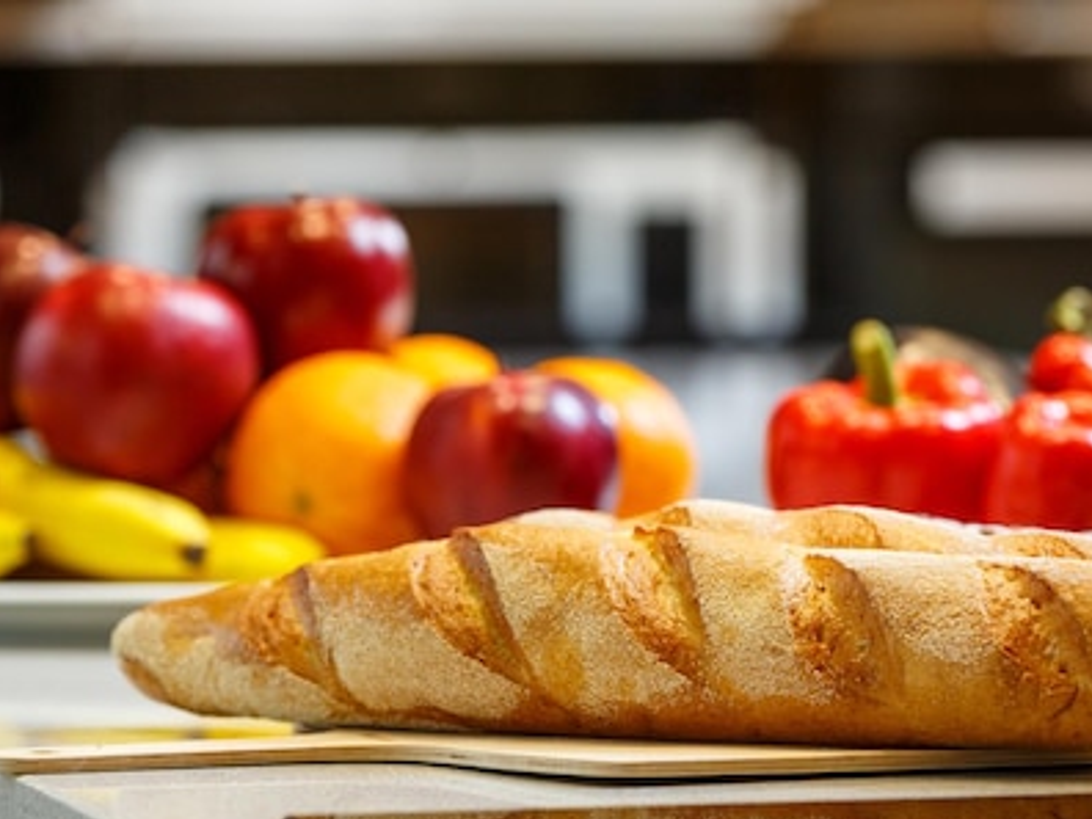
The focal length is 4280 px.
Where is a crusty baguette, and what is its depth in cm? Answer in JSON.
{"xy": [743, 649], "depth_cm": 105.7}
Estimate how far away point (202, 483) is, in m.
1.492
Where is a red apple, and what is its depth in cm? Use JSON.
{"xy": [133, 370], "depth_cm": 144.9}
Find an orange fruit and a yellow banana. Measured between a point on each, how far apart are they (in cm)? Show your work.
Orange fruit: pixel (329, 450), depth ≈ 145.0 cm
Yellow banana: pixel (108, 525), depth ≈ 144.5 cm
Gap in the image plane ≈ 7.8 cm
Depth gap = 145.0 - 144.5 = 0.5 cm
Total distance = √(gap in the image plane² + depth gap²) = √(7.8² + 0.5²) = 7.8 cm
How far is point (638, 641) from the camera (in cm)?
106.4
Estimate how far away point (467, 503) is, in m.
1.408
